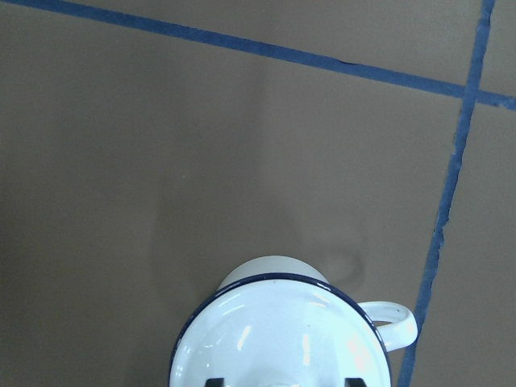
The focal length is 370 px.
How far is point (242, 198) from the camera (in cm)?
28.4
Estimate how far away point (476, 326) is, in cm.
28.0
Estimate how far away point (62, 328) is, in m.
0.289
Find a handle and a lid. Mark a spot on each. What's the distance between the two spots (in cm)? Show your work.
Handle: pixel (398, 334), depth ≈ 20.9 cm
Lid: pixel (268, 330), depth ≈ 17.3 cm
Offset across the image ≈ 7.6 cm
Depth offset = 20.9 - 17.3 = 3.6 cm
Total distance = sqrt(offset across the image^2 + depth offset^2) = sqrt(7.6^2 + 3.6^2) = 8.4 cm
